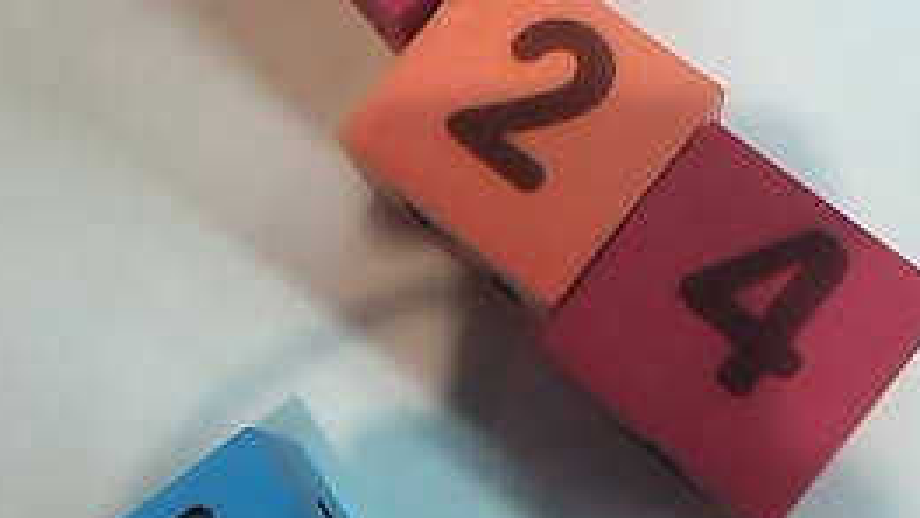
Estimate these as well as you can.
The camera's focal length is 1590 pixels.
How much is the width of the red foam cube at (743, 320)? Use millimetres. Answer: 50
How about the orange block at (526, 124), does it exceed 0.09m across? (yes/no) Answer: no
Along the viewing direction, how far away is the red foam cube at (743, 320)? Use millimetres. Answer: 270
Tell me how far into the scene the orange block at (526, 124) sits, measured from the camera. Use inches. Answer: 11.2
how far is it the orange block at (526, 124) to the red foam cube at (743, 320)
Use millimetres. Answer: 50
